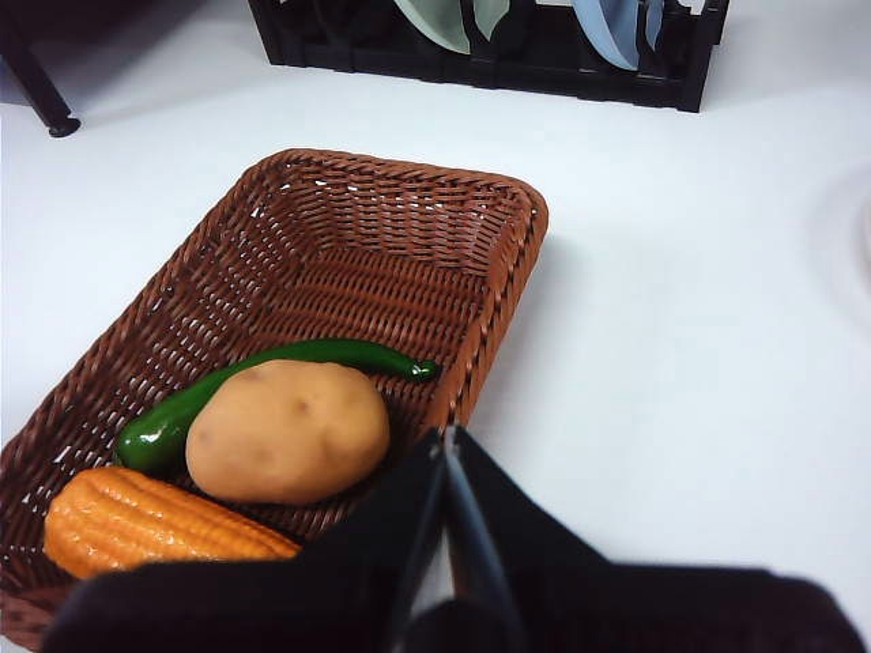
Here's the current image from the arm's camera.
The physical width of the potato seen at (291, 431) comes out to 8.5cm.
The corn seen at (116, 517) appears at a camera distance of 25.3cm.
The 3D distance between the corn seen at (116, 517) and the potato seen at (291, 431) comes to 7.8cm.
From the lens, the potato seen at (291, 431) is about 25.9cm away.
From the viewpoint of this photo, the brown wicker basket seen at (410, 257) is 39.5cm away.
